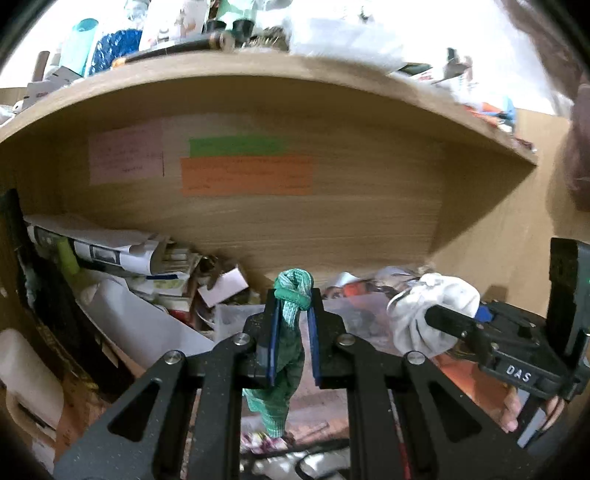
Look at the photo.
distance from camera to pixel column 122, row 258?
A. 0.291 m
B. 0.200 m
B.
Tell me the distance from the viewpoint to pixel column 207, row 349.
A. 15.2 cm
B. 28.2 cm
B.
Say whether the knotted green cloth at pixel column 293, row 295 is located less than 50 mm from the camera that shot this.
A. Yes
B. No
B.
